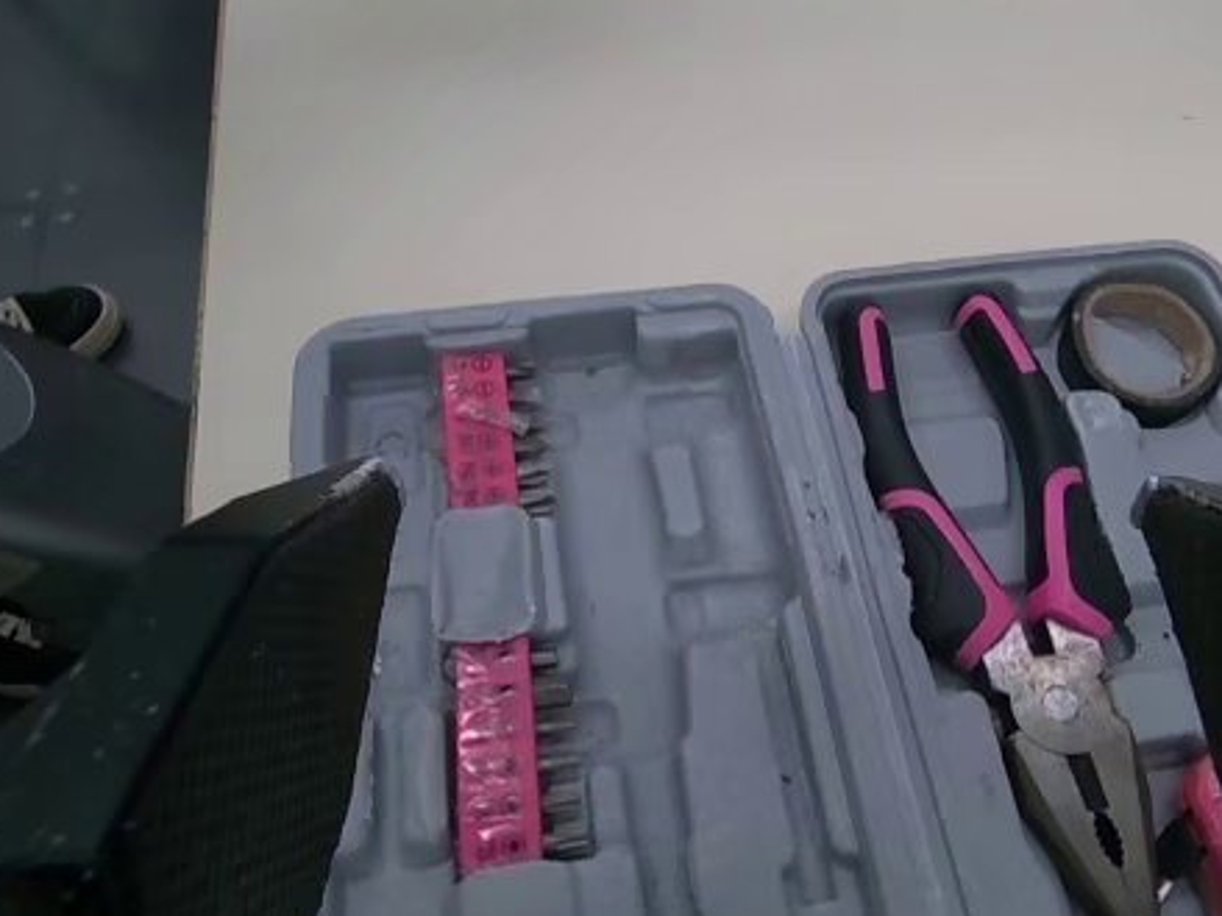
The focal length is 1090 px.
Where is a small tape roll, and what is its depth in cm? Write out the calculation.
Pixel: (1148, 304)
Endpoints: (1065, 309), (1215, 387)
Size in the image = √((1215 − 1065)² + (387 − 309)²) = 169 px
Actual size ≈ 4.2 cm
Depth = focal length × actual size / size in the image = 1090 × 4.2 / 169 = 27.1 cm
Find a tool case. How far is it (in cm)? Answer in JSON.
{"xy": [819, 897], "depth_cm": 20.8}
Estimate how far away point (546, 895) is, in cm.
20.2
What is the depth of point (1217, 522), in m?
0.09
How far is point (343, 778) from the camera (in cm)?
8.4
